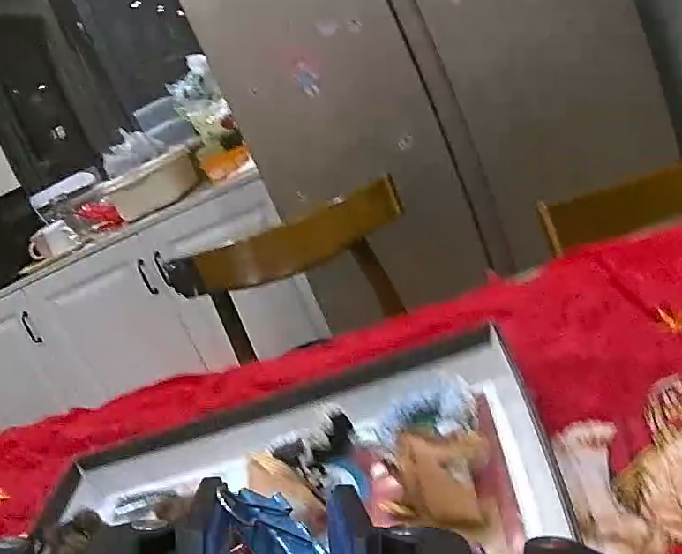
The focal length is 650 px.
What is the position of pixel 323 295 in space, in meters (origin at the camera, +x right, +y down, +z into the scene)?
(-0.040, 0.041, 1.515)

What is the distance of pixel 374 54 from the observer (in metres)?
1.32

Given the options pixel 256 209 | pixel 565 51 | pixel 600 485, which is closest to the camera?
pixel 600 485

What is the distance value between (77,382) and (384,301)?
1.25 m

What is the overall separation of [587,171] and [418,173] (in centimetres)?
37.7

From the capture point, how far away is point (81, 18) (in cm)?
209.4

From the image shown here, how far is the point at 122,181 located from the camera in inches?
73.14

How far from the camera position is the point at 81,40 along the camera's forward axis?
2.12 meters

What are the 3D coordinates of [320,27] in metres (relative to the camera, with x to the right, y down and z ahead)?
(-0.034, -0.520, 1.305)

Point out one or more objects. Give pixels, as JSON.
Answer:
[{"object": "dark blue binder clip", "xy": [274, 536]}]

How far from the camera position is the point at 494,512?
0.979 ft

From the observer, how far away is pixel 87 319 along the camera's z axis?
1.93m

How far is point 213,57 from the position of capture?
1326 millimetres

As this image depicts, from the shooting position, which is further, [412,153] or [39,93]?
[39,93]

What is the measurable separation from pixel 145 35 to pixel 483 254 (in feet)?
4.64

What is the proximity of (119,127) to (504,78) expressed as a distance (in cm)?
143.8

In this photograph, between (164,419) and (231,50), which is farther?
(231,50)

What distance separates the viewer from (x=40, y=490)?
52.3 cm
